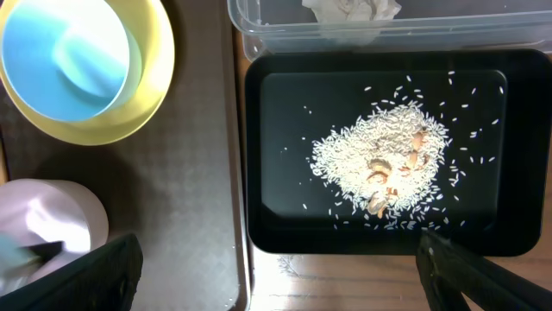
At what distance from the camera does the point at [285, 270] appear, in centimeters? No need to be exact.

32 centimeters

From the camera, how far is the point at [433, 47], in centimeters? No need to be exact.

26 centimeters

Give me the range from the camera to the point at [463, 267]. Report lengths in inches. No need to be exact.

3 inches

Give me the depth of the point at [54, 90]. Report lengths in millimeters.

286 millimeters

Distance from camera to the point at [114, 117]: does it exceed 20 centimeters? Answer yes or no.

yes

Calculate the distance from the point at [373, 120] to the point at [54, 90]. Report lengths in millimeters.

331 millimeters

